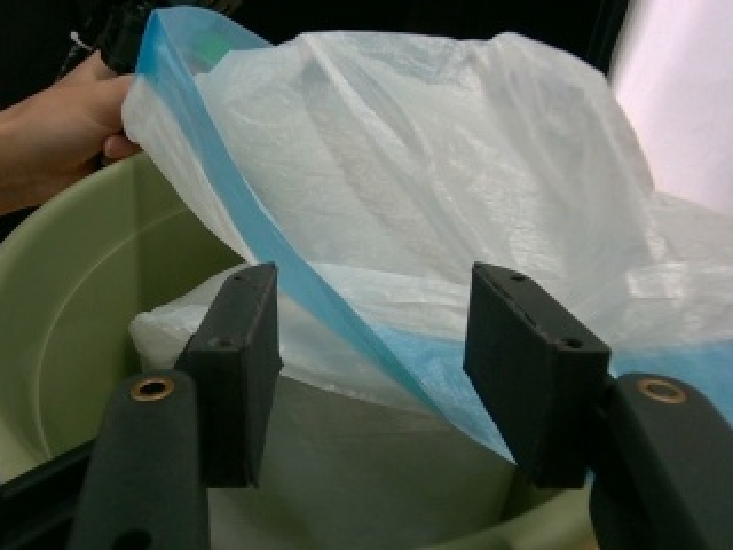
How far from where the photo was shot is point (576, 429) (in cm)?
7.6

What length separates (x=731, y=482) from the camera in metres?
0.054

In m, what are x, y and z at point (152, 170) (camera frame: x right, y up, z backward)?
(-0.095, 0.046, -0.214)

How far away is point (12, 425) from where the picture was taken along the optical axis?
118 mm

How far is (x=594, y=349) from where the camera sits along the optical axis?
7.2cm

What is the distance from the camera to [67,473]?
0.062 meters

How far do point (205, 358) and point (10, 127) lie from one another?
0.250 metres

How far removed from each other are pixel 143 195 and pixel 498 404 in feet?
0.601

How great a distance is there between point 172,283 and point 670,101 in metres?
1.796

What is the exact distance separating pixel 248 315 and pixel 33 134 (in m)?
0.233

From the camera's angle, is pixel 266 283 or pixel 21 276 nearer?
pixel 266 283

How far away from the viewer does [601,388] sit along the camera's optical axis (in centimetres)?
7.3

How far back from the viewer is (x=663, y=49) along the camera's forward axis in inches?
61.54

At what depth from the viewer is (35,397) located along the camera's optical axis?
0.476 feet

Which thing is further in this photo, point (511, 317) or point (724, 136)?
point (724, 136)

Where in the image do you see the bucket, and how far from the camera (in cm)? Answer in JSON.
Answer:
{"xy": [42, 333], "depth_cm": 16.0}

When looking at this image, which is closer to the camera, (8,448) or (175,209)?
(8,448)

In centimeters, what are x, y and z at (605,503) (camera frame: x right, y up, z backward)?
(3.2, -3.1, -7.0)
